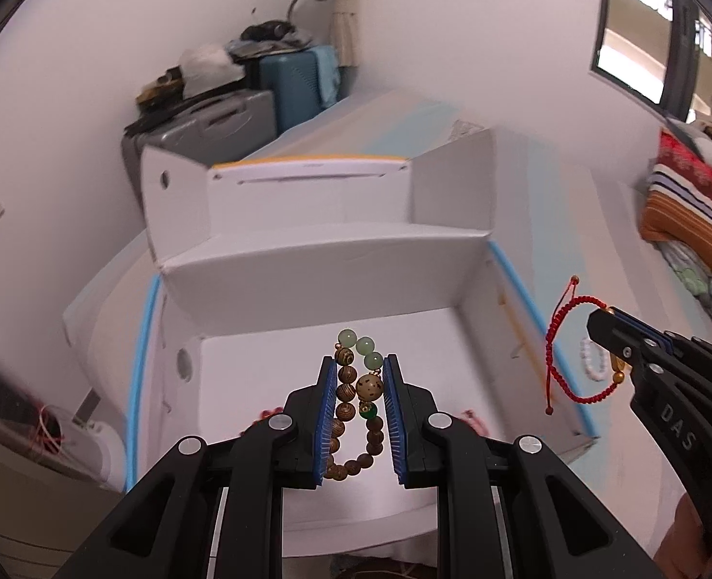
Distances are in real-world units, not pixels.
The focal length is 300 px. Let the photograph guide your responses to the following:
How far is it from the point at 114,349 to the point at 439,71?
131.5 cm

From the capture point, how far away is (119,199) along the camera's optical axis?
63.7cm

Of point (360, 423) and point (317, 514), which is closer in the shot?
point (317, 514)

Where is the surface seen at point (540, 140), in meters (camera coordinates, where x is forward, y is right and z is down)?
(0.927, 0.747, -0.613)

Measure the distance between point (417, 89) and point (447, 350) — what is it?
1.144m

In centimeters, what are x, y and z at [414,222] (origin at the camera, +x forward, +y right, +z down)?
(48.7, 9.9, -11.4)

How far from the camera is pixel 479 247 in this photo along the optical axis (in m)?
0.292

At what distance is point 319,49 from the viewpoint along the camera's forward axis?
2.714 ft

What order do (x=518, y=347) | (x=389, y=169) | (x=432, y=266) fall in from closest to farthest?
(x=518, y=347), (x=432, y=266), (x=389, y=169)

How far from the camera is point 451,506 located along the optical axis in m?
0.046

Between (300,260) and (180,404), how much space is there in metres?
0.176

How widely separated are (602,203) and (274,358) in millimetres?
1041

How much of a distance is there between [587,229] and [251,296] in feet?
2.543

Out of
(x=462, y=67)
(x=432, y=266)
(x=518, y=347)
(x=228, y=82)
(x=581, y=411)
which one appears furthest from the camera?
(x=462, y=67)

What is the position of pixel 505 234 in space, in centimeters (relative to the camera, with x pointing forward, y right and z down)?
(50.9, 28.3, -10.6)

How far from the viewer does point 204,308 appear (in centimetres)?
27.7

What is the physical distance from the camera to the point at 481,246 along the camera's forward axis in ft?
0.955

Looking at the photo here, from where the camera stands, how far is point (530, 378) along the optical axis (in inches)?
9.10

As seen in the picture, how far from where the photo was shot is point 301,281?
281 millimetres

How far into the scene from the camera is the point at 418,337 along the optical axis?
33.6cm

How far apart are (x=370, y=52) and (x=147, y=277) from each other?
1208mm

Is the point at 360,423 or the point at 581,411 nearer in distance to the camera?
the point at 581,411

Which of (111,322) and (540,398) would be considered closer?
(540,398)
